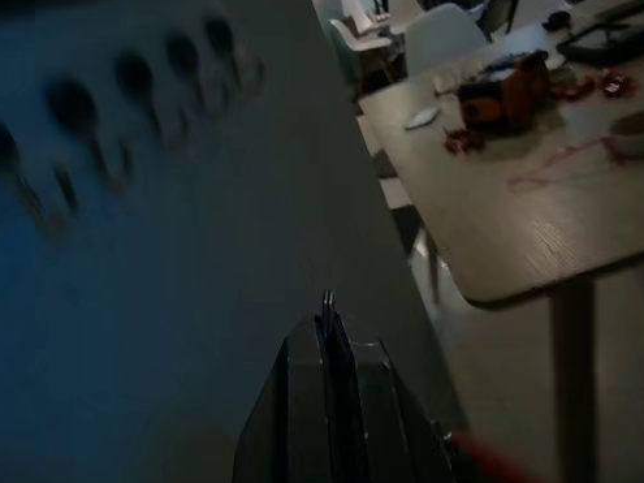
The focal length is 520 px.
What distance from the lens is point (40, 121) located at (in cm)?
21.0

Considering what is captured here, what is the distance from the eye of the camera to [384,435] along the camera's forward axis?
0.074 meters

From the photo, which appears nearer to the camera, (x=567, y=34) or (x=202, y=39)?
(x=202, y=39)

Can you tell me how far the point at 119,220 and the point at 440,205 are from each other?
0.546m

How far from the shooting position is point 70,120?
223 millimetres

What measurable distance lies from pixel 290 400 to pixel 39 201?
0.561ft

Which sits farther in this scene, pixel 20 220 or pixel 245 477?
pixel 20 220

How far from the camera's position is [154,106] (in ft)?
0.877

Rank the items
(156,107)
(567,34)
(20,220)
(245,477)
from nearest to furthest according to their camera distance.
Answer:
1. (245,477)
2. (20,220)
3. (156,107)
4. (567,34)

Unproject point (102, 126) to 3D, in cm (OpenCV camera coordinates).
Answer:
(-10.2, -5.3, 23.7)

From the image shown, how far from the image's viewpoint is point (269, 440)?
0.244ft

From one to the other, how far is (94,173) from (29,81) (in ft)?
0.148

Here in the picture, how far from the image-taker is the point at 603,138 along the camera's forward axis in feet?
2.353

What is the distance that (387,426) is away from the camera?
76 mm

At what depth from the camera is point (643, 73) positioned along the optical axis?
2.826ft

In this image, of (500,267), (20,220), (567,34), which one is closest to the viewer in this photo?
(20,220)

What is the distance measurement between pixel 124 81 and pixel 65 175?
6.3 centimetres

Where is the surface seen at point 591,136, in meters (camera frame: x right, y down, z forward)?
(0.366, -0.143, 0.740)

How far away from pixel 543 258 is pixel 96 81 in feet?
1.484

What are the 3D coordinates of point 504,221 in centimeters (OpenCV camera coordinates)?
(21.1, -2.2, 62.2)

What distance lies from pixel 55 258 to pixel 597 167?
640 mm

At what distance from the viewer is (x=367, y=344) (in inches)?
3.61

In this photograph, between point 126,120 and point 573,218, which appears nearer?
point 126,120
